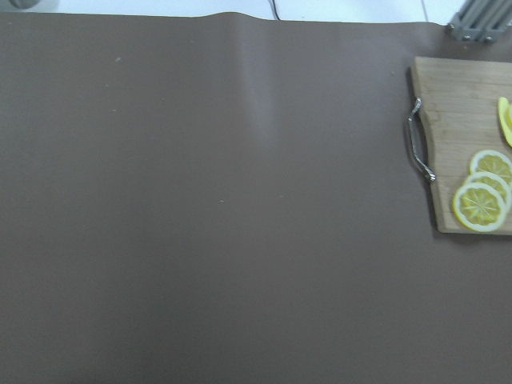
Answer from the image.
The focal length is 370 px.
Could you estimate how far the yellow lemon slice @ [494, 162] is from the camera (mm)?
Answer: about 451 millimeters
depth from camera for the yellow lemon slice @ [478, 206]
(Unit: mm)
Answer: about 425 millimeters
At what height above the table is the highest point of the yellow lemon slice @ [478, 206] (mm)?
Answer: about 26 millimeters
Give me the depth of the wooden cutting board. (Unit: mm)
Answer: about 478 millimeters
